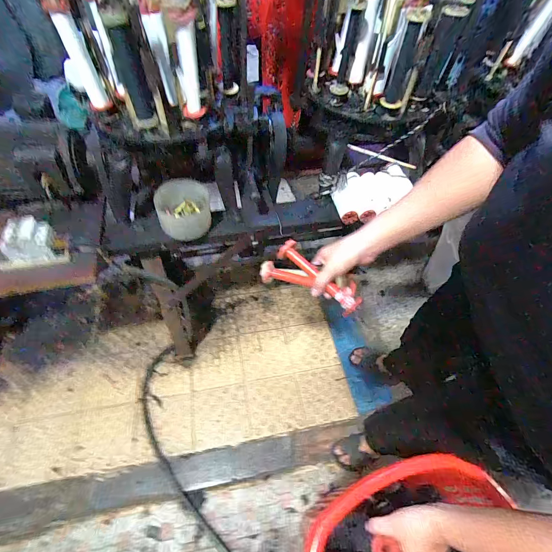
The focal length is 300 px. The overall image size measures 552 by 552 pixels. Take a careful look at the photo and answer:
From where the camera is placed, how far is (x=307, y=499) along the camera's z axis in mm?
970

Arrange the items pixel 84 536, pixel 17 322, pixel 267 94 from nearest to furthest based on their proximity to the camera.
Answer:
pixel 267 94, pixel 84 536, pixel 17 322

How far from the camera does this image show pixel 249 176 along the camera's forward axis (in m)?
0.702

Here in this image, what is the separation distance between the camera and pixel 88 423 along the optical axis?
3.307 feet

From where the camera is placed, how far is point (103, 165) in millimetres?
666

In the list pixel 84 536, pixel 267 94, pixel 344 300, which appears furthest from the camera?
pixel 84 536

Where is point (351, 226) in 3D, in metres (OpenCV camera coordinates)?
(0.187, -0.124, 0.747)

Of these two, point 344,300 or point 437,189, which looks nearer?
point 437,189

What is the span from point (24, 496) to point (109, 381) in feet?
1.210

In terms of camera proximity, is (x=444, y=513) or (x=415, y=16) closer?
(x=444, y=513)

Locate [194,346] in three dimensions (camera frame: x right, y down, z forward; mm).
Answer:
(-330, 282, 1191)

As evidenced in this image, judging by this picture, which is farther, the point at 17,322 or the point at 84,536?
the point at 17,322

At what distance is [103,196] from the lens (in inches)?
27.00

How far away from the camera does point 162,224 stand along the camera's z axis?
0.629 m

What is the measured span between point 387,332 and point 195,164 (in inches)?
41.10

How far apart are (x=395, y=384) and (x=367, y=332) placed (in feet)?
0.754

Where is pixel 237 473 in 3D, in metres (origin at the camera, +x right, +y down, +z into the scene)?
(-0.129, 0.648, 0.988)

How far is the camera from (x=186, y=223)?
65.1 centimetres

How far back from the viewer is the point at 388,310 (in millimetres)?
1371

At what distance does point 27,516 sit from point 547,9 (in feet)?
6.180

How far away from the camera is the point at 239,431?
1046 mm

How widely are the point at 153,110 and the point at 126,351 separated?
95.5 centimetres

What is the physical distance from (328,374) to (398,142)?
0.854 metres
